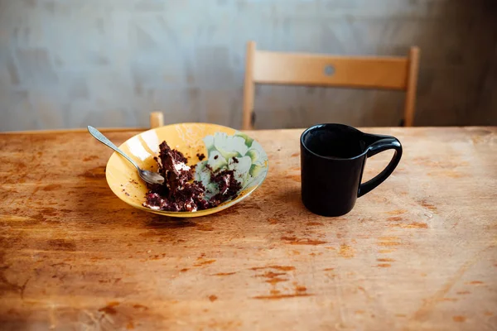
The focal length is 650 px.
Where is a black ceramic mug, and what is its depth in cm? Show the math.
Position in the image: (340, 166)
Edge pixels: (302, 199), (381, 135)
Size in the image = sqrt((381 - 302)^2 + (199 - 135)^2) = 102 px
True size: about 13.2 cm
Depth = focal length * true size / size in the image = 650 * 13.2 / 102 = 84.1 cm
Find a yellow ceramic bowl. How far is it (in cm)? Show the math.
Position in the image: (190, 146)
Edge pixels: (105, 170), (266, 155)
Size in the image = sqrt((266 - 105)^2 + (170 - 155)^2) = 162 px
True size: about 24.1 cm
Depth = focal length * true size / size in the image = 650 * 24.1 / 162 = 96.7 cm
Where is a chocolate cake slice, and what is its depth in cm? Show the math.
Position in the image: (185, 185)
Edge pixels: (148, 184), (238, 191)
Size in the image = sqrt((238 - 148)^2 + (191 - 184)^2) = 90 px
True size: about 12.4 cm
Depth = focal length * true size / size in the image = 650 * 12.4 / 90 = 89.6 cm
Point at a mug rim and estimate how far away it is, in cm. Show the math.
Position in the image: (330, 125)
Edge pixels: (301, 135), (368, 149)
Size in the image = sqrt((368 - 301)^2 + (149 - 135)^2) = 68 px
True size: about 9.0 cm
Depth = focal length * true size / size in the image = 650 * 9.0 / 68 = 86.0 cm
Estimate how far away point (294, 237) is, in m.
0.834
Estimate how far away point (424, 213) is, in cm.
87.5
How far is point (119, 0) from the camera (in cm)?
149.9
